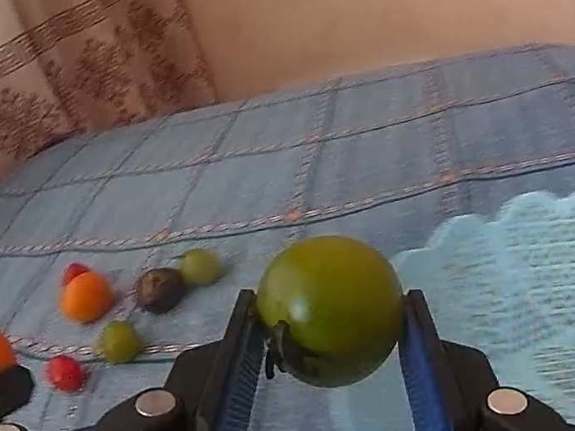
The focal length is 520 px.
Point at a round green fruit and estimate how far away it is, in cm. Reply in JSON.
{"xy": [331, 310], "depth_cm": 10.4}
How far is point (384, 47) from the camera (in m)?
1.245
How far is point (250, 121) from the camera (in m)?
0.606
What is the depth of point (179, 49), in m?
1.257
